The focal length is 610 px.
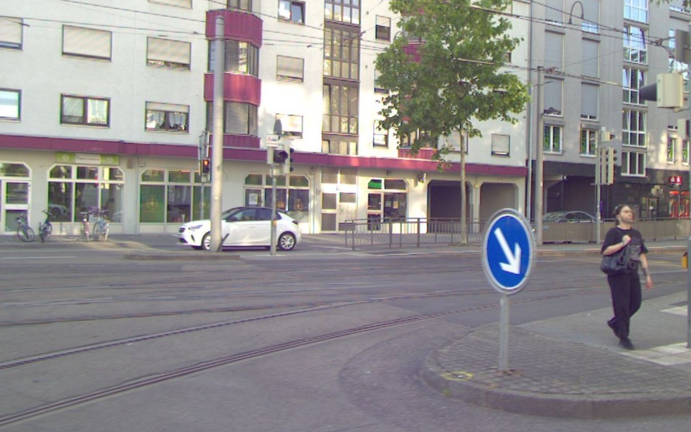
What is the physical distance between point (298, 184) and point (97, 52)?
11004 millimetres

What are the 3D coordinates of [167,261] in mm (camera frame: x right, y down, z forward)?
(-3939, 974, 13666)

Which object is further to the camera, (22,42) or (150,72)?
(150,72)

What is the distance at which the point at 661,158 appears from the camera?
44170mm

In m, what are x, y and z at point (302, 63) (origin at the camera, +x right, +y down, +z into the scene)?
(-2.18, -7.33, 30.69)

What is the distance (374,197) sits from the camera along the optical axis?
108 ft

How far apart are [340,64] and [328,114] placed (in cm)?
263

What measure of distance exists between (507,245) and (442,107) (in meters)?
15.7

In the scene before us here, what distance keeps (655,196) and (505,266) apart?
44.5m

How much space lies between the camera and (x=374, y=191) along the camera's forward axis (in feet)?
120

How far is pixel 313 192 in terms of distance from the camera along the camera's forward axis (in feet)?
102

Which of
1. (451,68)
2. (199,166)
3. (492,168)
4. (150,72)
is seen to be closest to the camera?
(451,68)

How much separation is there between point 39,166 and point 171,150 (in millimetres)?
5324

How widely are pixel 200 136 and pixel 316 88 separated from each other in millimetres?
8381

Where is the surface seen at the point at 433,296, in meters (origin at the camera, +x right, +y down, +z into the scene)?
(1.37, 1.20, 9.53)

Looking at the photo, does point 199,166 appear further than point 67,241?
Yes

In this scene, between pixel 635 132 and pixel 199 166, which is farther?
pixel 635 132

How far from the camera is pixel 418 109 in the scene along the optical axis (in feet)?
61.8

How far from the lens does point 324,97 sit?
33.3 metres

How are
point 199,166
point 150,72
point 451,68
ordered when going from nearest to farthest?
1. point 451,68
2. point 199,166
3. point 150,72

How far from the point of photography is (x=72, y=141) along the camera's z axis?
24.7m

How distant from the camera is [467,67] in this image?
64.0ft

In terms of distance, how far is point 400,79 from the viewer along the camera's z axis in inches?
896
